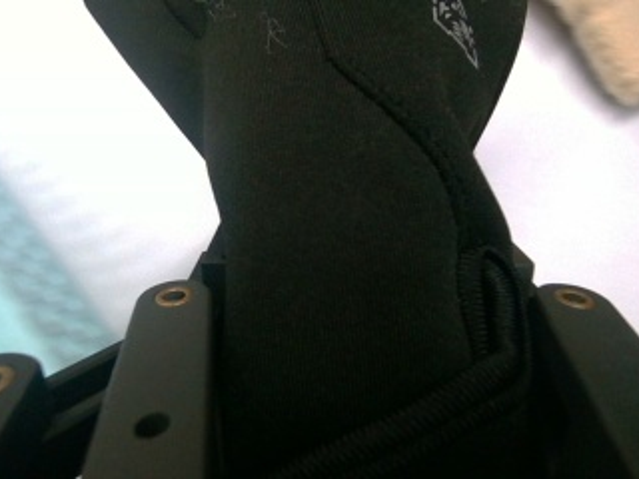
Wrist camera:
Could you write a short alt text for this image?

Close-up wrist-camera view of a gripper grasping a piece of dark cloth.

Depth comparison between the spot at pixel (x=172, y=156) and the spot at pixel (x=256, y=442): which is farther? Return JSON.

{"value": "spot at pixel (x=172, y=156)"}

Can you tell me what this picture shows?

A close-up of dark stitched fabric with pale printed markings, held between the jaws of a gripper above a bright white surface.

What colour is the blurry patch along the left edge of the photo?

It is a light teal or turquoise.

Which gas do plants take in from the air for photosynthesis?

Carbon dioxide

